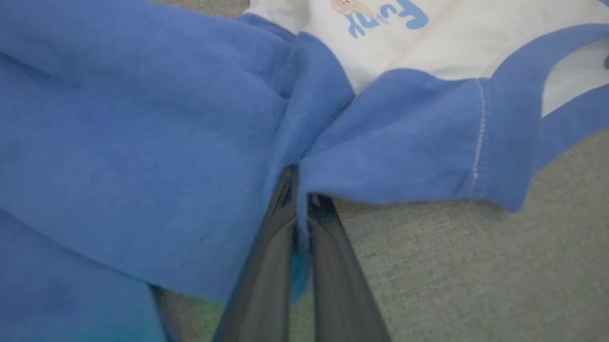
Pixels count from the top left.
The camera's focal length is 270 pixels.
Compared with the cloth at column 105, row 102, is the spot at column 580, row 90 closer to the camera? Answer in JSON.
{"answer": false}
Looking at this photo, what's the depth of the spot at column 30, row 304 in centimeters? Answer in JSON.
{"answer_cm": 8.8}
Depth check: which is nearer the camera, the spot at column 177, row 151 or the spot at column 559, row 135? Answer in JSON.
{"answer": "spot at column 177, row 151"}
